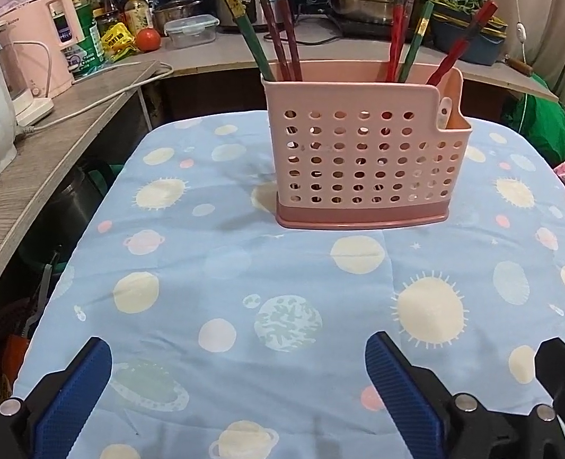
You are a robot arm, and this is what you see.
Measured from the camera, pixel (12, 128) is 33.1 centimeters away.
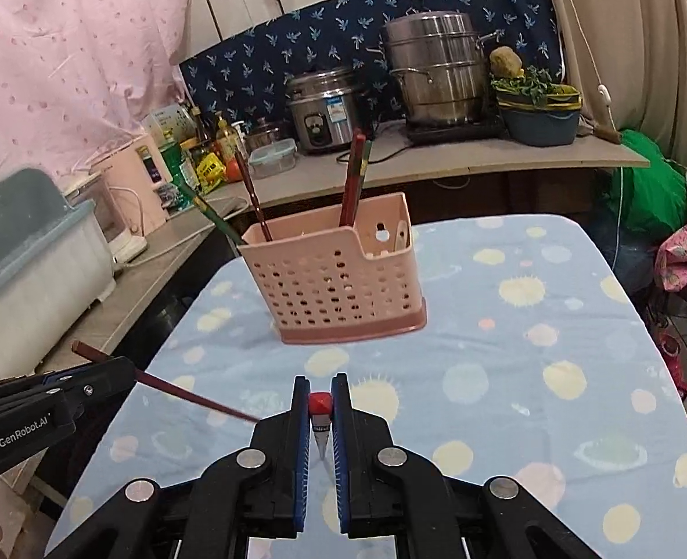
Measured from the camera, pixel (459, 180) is 84.6 centimeters away.
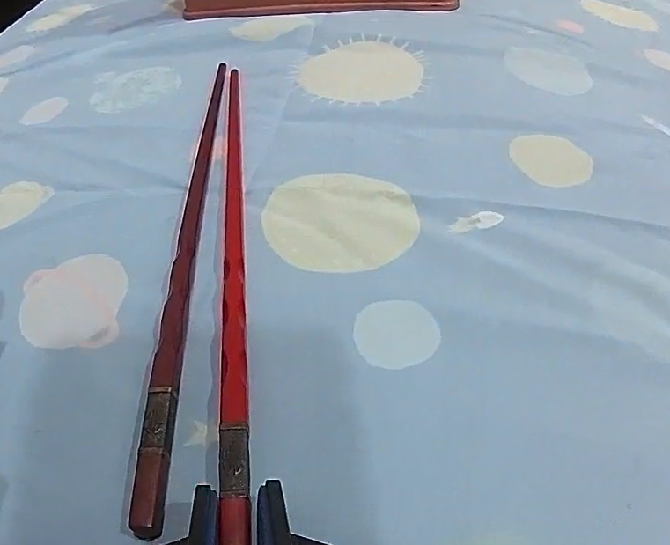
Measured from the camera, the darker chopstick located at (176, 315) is 16.0 centimeters away.
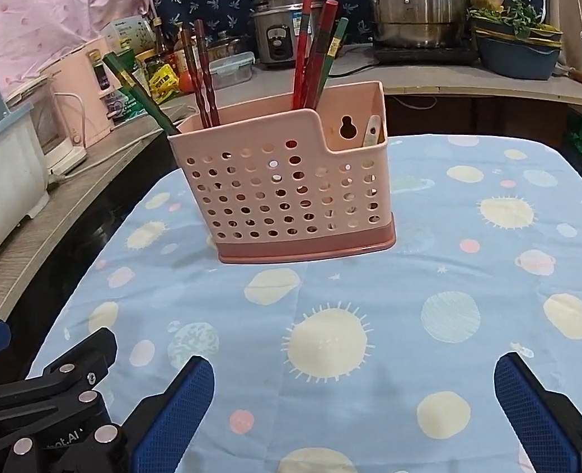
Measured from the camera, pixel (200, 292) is 33.8 centimeters away.
